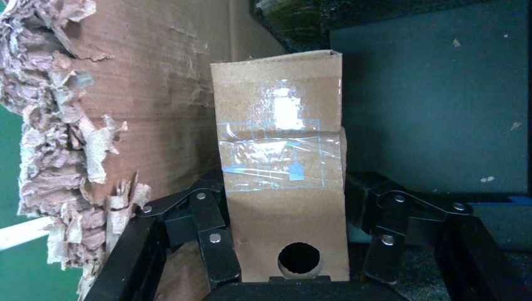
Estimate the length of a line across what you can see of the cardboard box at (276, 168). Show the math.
Real size: about 5.5 cm
Opposite edges: (223, 172), (346, 164)
Size in pixels = sqrt((346 - 223)^2 + (172 - 164)^2) = 123 px
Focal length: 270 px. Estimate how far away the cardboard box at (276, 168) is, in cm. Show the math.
Depth = focal length * real size / size in pixels = 270 * 5.5 / 123 = 12.1 cm
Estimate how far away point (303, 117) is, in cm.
11.5
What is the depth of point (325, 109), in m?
0.114
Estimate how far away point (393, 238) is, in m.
0.092
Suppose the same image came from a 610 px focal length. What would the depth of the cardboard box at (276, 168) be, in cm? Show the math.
Depth = focal length * real size / size in pixels = 610 * 5.5 / 123 = 27.3 cm
